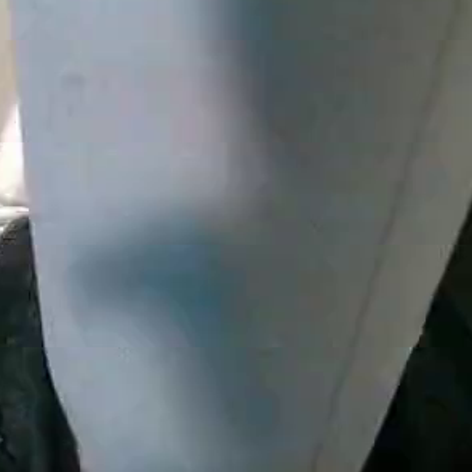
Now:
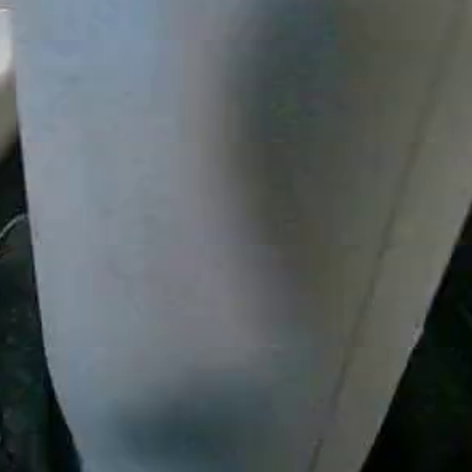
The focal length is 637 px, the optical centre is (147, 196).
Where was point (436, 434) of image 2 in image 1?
on the gripper
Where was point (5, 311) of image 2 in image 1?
on the gripper
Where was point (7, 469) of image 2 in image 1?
on the gripper
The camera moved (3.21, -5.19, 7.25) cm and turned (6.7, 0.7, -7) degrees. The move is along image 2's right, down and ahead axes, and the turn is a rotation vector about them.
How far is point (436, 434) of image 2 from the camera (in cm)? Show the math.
In image 1: it moves with the camera, so can't triangulate
Depth by eye ≈ 6.6 cm
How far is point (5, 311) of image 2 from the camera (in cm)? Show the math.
In image 1: it moves with the camera, so can't triangulate
Depth by eye ≈ 7.5 cm
